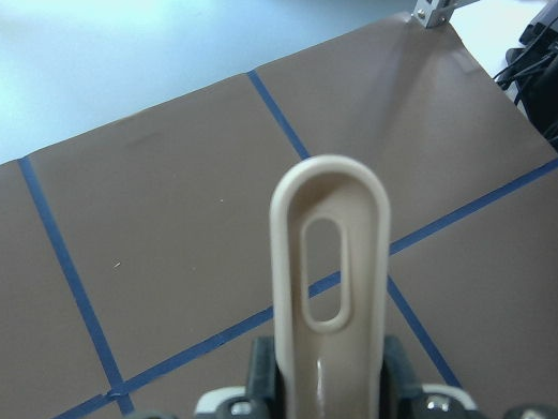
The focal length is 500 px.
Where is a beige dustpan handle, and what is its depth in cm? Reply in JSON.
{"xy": [329, 360], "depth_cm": 15.3}
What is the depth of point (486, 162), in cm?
50.0
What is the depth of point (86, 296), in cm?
41.4
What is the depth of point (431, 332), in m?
0.424
